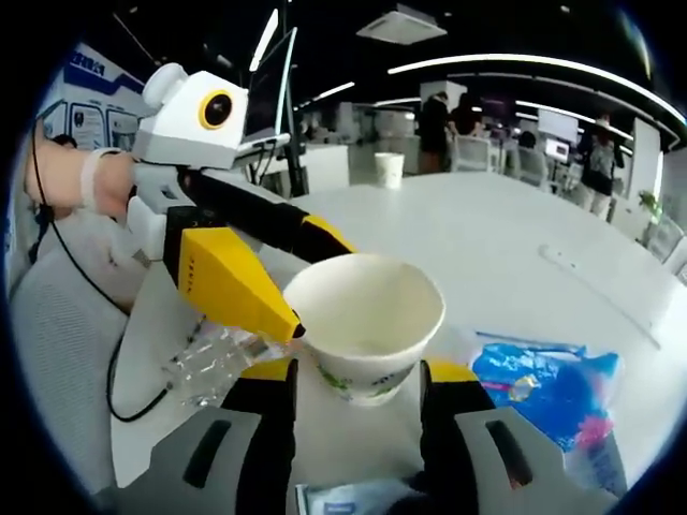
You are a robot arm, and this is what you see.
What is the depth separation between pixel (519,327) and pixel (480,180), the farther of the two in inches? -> 19.1 inches
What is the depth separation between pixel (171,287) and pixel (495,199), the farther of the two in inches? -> 9.4 inches
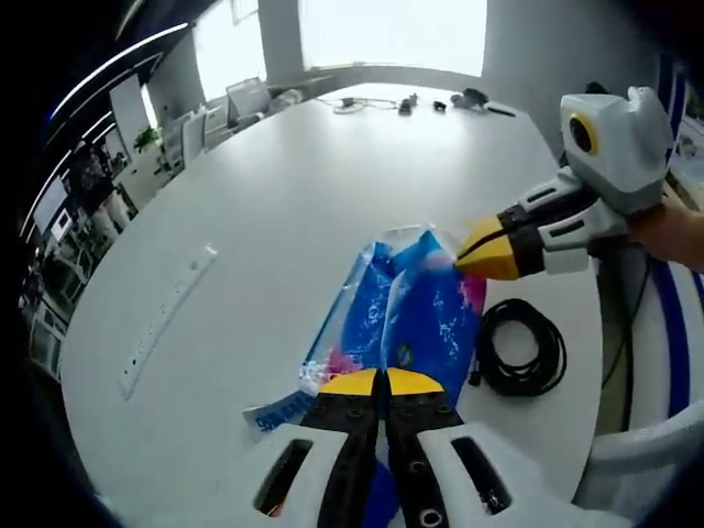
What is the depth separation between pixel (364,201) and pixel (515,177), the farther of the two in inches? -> 2.2 inches
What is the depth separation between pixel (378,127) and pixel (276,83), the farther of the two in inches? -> 47.8 inches
